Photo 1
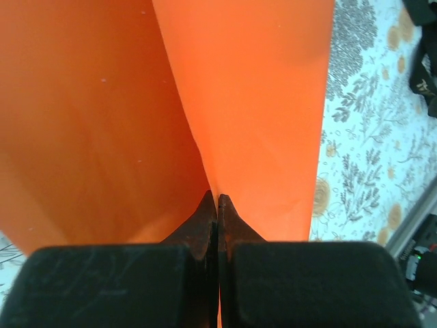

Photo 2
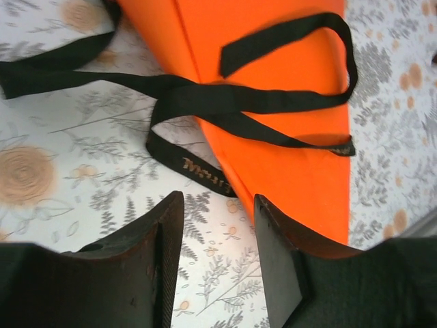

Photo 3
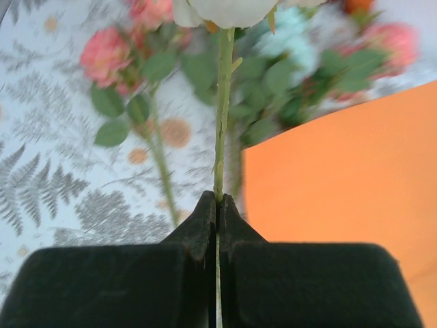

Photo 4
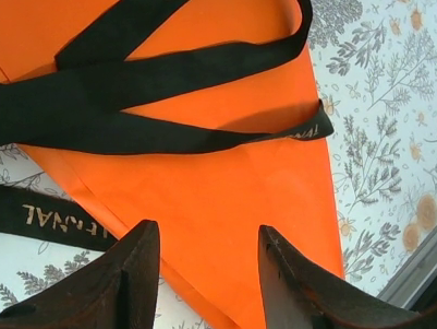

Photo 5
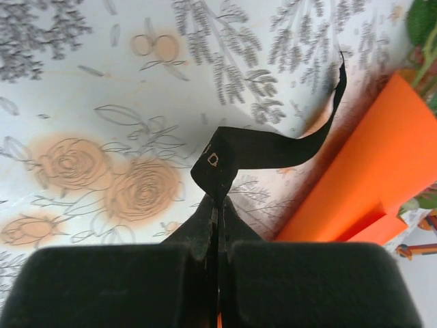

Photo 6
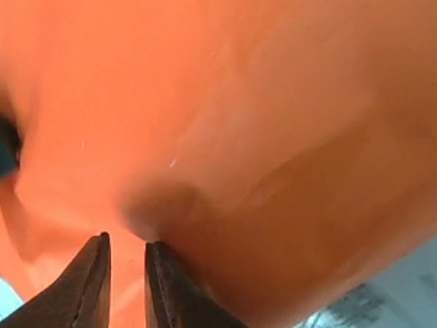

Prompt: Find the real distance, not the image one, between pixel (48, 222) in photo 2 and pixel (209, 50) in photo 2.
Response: ~192 mm

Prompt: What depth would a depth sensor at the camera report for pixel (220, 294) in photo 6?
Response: 142 mm from the camera.

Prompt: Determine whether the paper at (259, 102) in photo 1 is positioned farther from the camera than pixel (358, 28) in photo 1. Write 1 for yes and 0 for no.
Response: 0

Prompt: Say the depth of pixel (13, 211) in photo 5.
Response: Around 118 mm.

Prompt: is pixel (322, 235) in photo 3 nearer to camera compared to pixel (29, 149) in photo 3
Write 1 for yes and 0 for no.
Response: 0

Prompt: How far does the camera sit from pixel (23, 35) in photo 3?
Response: 311 mm.

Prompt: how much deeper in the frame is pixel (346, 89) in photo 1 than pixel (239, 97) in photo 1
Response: The gap is 105 mm.

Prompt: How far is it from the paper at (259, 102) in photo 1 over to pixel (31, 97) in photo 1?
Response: It's about 144 mm.

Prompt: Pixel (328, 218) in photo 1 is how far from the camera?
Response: Around 294 mm.

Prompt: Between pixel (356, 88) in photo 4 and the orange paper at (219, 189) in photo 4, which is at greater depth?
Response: The farther one is pixel (356, 88) in photo 4.

